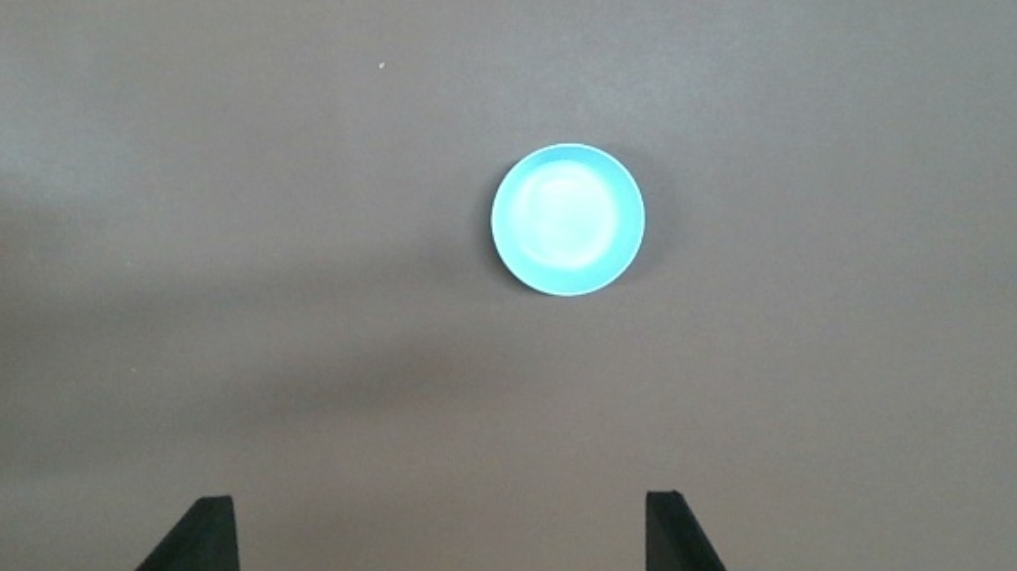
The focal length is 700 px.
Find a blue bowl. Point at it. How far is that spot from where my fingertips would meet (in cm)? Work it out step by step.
Where the fingertips would meet: pixel (442, 505), depth ≈ 16.4 cm
Blue bowl: pixel (568, 203), depth ≈ 56.9 cm
Ahead = object depth − fingertip depth = 56.9 − 16.4 = 40.5 cm
Right of the fingertips ≈ 7.7 cm
Down from the fingertips ≈ -9.9 cm
Total distance = √(ahead² + right² + down²) = √(40.5² + 7.7² + (-9.9)²) = 42.4 cm
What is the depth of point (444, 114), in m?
0.574
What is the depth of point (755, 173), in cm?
57.4
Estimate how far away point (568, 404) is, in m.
0.605
